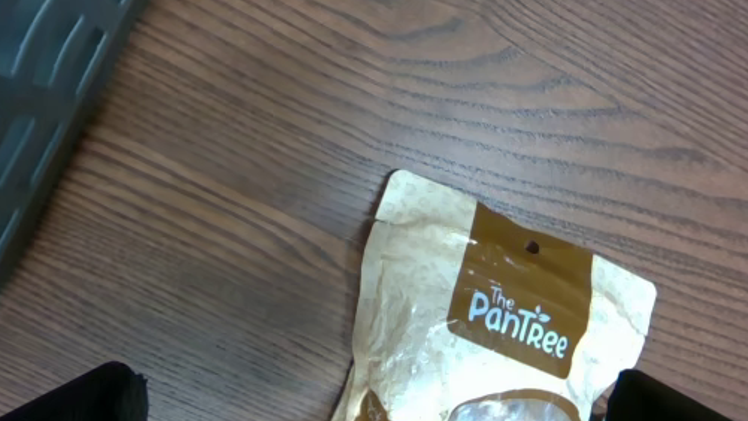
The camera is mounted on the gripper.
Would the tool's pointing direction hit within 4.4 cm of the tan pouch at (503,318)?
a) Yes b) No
b

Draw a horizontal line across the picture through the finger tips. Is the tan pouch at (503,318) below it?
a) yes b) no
b

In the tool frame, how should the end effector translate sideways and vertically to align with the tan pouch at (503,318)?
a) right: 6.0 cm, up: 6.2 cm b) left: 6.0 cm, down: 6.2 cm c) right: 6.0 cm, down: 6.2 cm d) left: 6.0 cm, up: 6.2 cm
c

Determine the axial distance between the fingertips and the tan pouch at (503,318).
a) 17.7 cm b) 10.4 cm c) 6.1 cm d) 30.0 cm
b

